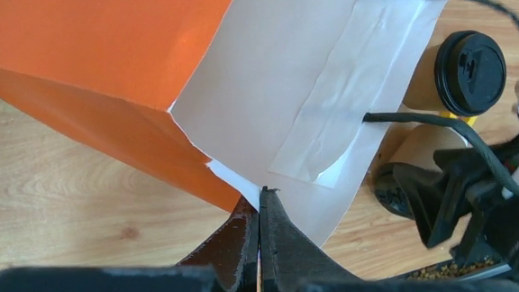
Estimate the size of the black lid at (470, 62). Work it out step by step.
Actual size ≈ 8.4 cm
Edge pixels: (470, 31), (470, 115)
Size in the image = 115 - 31 = 84 px
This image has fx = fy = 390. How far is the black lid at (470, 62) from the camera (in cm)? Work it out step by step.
Depth = focal length · actual size / size in the image = 390 · 8.4 / 84 = 39.0 cm
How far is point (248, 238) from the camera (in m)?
0.096
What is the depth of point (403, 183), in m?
0.341
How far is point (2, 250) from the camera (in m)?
0.320
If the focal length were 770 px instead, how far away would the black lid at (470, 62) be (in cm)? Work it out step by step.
Depth = focal length · actual size / size in the image = 770 · 8.4 / 84 = 77.0 cm
